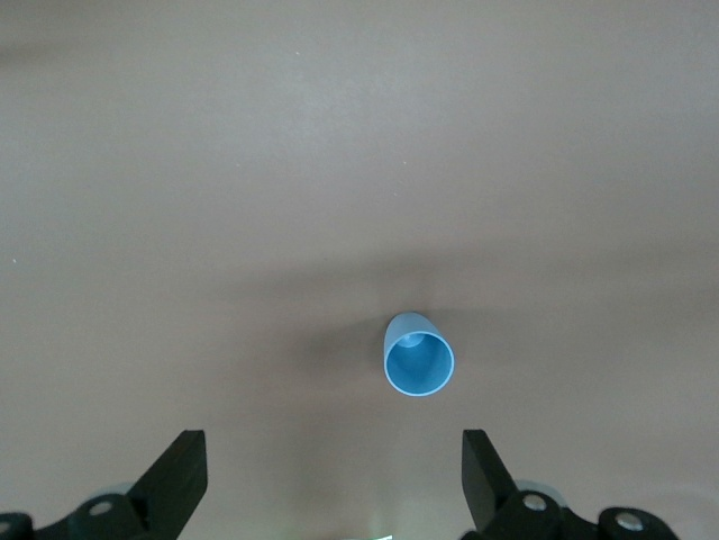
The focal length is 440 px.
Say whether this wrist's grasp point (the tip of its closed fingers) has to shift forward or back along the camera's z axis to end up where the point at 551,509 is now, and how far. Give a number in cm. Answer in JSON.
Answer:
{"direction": "back", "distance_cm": 6.3}

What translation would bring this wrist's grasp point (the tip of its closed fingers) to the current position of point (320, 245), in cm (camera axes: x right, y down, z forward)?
(-4.3, -9.9, 39.0)

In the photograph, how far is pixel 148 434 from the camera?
610 millimetres

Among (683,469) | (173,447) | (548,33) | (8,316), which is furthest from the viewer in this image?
(683,469)

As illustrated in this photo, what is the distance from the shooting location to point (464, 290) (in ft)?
1.88

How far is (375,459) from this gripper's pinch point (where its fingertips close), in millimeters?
509

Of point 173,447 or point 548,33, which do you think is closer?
point 173,447

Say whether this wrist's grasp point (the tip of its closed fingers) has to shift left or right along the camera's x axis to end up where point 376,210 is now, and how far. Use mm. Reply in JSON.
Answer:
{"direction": "right", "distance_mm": 28}

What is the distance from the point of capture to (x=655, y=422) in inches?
24.73

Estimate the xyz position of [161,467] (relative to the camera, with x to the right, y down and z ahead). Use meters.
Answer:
(-0.058, 0.056, 0.125)

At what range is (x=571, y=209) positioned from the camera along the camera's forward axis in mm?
552

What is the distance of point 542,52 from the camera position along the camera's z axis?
1.665ft

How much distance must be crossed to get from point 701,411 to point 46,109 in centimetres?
95.5

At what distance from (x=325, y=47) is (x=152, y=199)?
0.909 feet

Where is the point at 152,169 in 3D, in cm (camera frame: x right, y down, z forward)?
(-25.6, -12.8, 52.6)

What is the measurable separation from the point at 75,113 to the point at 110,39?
94mm

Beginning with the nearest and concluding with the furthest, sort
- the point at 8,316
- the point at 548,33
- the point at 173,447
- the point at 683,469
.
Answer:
1. the point at 173,447
2. the point at 548,33
3. the point at 8,316
4. the point at 683,469

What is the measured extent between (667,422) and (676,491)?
122mm

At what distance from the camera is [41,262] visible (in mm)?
549

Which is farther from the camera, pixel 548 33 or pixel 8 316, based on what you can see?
pixel 8 316

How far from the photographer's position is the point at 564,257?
0.57 m

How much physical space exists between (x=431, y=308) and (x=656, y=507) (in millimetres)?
484

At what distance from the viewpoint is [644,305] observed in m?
0.58

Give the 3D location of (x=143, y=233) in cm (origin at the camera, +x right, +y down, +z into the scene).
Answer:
(-27.6, -5.2, 54.4)

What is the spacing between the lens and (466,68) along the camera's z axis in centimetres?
50.9

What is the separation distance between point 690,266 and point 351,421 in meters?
0.50
